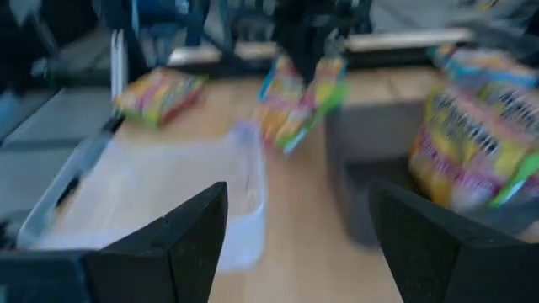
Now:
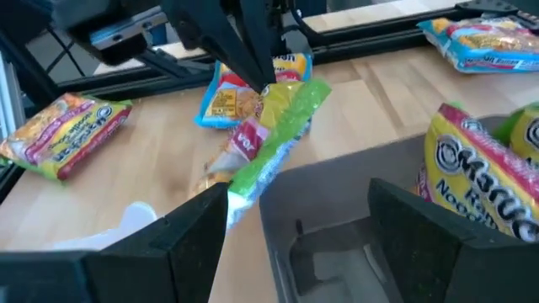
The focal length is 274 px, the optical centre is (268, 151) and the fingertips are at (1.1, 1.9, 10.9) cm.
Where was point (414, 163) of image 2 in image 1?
[417, 123]
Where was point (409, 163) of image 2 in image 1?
[414, 123]
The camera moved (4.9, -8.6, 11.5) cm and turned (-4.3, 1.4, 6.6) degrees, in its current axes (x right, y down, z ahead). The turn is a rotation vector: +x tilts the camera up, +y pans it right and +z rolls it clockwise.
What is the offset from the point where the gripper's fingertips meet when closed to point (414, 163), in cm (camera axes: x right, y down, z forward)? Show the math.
Same point in image 1: (417, 123)
Lens distortion: small
With the camera's turn undone = (417, 123) rotated by (4.3, -1.4, -6.6) degrees = (405, 86)
Shift in y = 86 − 163 = -77 px
Pixels from centre = 86 − 151 = -65 px
Depth = (focal length × move down − pixels from centre × move ahead) ÷ shift = (274 × (-8.6) − (-65) × 11.5) ÷ (-77) = (-2356.4 − (-747.5)) ÷ (-77) = -1608.9 ÷ (-77) = 20.9 cm
Right of the camera = (x − centre x) × depth ÷ focal length = (414 − 268) × 20.9 ÷ 274 = 11.1 cm
Down from the camera = (y − centre y) × depth ÷ focal length = (163 − 151) × 20.9 ÷ 274 = 0.9 cm
From the fingertips = (right, down, depth) − fingertips = (11.1, 0.9, 20.9) − (1.1, 1.9, 10.9) = (10.0, -1.0, 10.0) cm
Is that point where the fingertips would close? no
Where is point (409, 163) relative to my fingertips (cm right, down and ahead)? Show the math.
Same point in image 1: (414, 123)
Lens distortion: small
With the camera's turn undone = (414, 123) rotated by (4.3, -1.4, -6.6) degrees = (402, 86)
Shift in y = 86 − 163 = -77 px
Pixels from centre = 86 − 151 = -65 px
Depth = (focal length × move down − pixels from centre × move ahead) ÷ shift = (274 × (-8.6) − (-65) × 11.5) ÷ (-77) = (-2356.4 − (-747.5)) ÷ (-77) = -1608.9 ÷ (-77) = 20.9 cm
Right of the camera = (x − centre x) × depth ÷ focal length = (409 − 268) × 20.9 ÷ 274 = 10.8 cm
Down from the camera = (y − centre y) × depth ÷ focal length = (163 − 151) × 20.9 ÷ 274 = 0.9 cm
From the fingertips = (right, down, depth) − fingertips = (10.8, 0.9, 20.9) − (1.1, 1.9, 10.9) = (9.7, -1.0, 10.0) cm
Is that point where the fingertips would close? no
